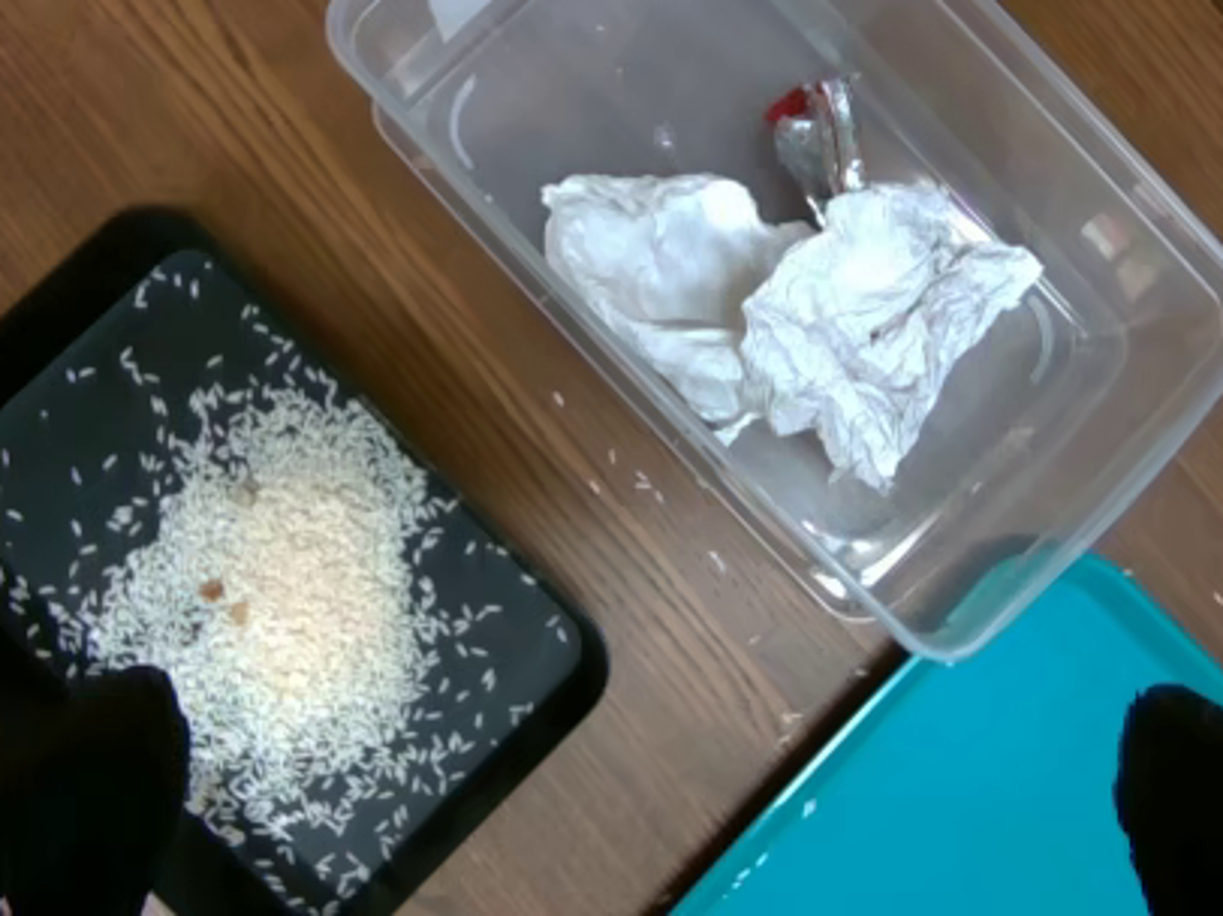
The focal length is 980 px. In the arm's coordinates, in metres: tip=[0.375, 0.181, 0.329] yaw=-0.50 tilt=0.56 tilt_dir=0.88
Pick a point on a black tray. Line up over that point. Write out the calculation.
Black tray: pixel (22, 435)
Spot straight below the gripper: (561, 521)
Offset right in the image ≈ -0.225 m
Offset up in the image ≈ 0.033 m
Image right, in the arm's axes = (cos(yaw), sin(yaw)) = (cos(-0.50), sin(-0.50)) = (0.878, -0.479)
Image up, in the arm's axes = (-sin(yaw), cos(yaw)) = (0.479, 0.878)
Move = offset right * image right + offset up * image up = -0.225 * (0.878, -0.479) + 0.033 * (0.479, 0.878) = (-0.182, 0.137) m
Goal = tip + move = (0.375, 0.181) + (-0.182, 0.137) = (0.193, 0.318) m
Distance to move = sqrt((-0.182)^2 + 0.137^2) = 0.228 m
Already lined up (within 0.02 m)? 0.228 >= 0.02, so no
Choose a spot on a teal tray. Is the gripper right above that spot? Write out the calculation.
Teal tray: pixel (944, 815)
Spot straight below the gripper: (561, 521)
Offset right in the image ≈ 0.170 m
Offset up in the image ≈ -0.128 m
Image right, in the arm's axes = (cos(yaw), sin(yaw)) = (cos(-0.50), sin(-0.50)) = (0.878, -0.479)
Image up, in the arm's axes = (-sin(yaw), cos(yaw)) = (0.479, 0.878)
Move = offset right * image right + offset up * image up = 0.170 * (0.878, -0.479) + (-0.128) * (0.479, 0.878) = (0.088, -0.194) m
Goal = tip + move = (0.375, 0.181) + (0.088, -0.194) = (0.463, -0.013) m
Distance to move = sqrt(0.088^2 + (-0.194)^2) = 0.213 m
Lined up (within 0.02 m)? 0.213 >= 0.02, so no
